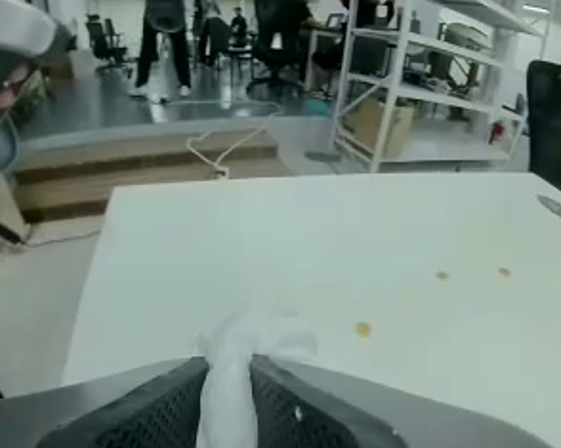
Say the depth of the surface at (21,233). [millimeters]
1121
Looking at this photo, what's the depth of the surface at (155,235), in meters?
0.187
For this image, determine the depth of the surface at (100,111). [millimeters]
2101
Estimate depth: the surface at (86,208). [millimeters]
1395
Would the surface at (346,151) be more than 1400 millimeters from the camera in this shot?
yep
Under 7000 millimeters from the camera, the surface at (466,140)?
yep
